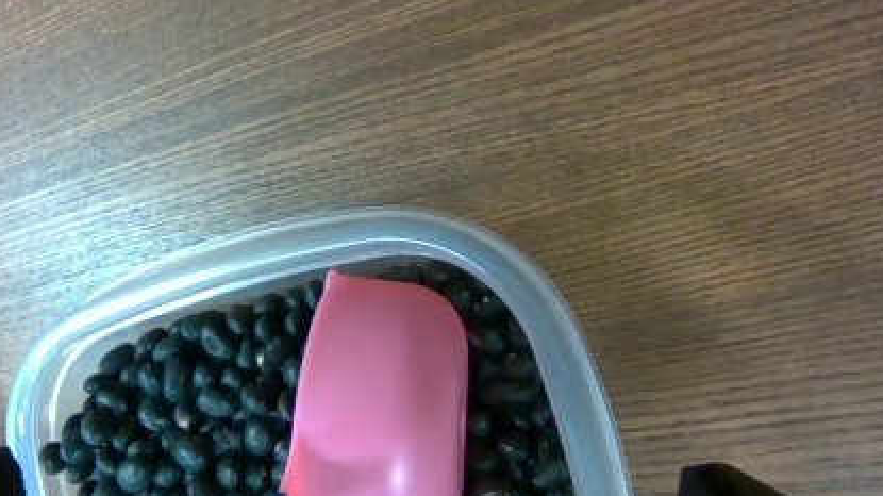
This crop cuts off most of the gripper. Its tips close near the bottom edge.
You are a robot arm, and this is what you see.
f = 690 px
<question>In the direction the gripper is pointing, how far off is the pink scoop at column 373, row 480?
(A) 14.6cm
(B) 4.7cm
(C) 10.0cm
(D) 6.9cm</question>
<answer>B</answer>
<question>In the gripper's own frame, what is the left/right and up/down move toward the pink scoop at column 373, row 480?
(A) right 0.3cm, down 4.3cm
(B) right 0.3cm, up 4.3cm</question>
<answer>A</answer>
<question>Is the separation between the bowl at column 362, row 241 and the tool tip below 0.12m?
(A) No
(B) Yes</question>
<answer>B</answer>
